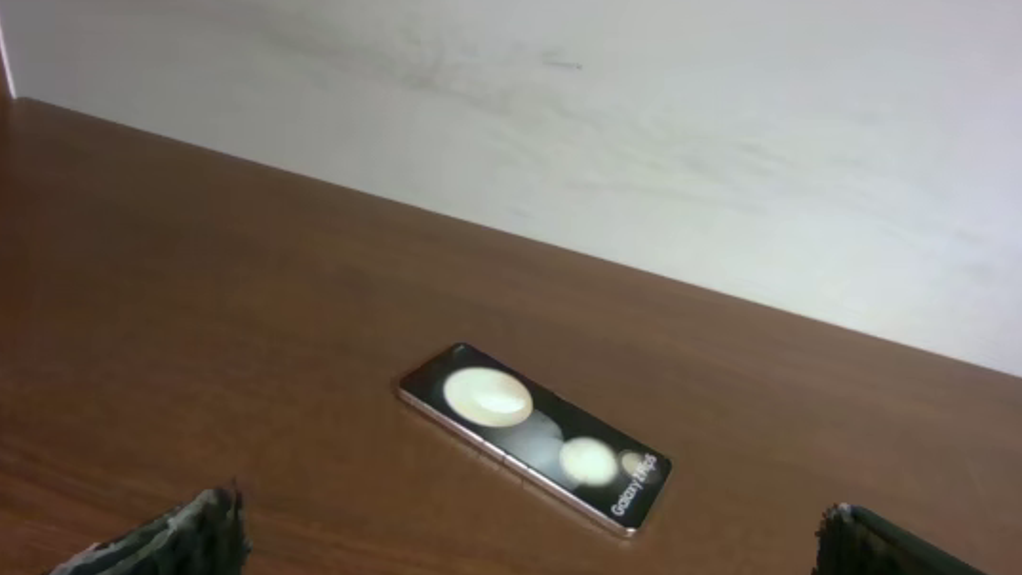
How long do you think the phone seen at [569, 454] is, in cm? Roughly is fine.
The estimate for the length of the phone seen at [569, 454] is 16 cm.
How much distance separates the camera from the phone seen at [569, 454], in cm? Roughly is fine.
The distance from the camera to the phone seen at [569, 454] comes out to 36 cm.
